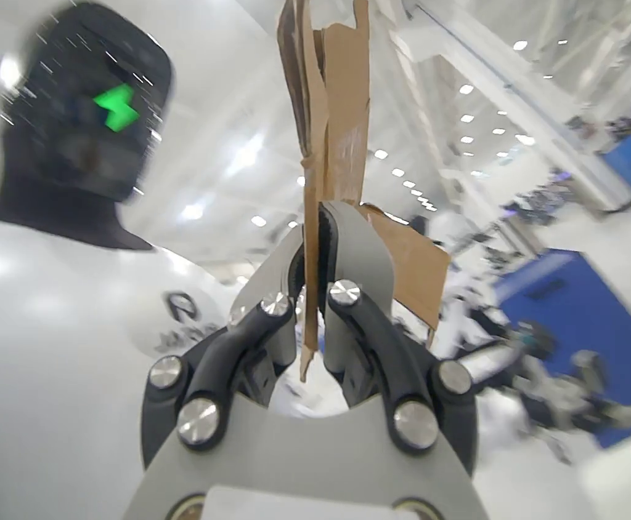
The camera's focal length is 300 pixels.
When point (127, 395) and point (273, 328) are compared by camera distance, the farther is point (127, 395).
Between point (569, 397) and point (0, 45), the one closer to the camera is point (569, 397).
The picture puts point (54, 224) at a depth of 25.9 centimeters.
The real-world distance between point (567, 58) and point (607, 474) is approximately 698.2 centimeters.
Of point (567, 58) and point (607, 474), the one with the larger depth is point (567, 58).
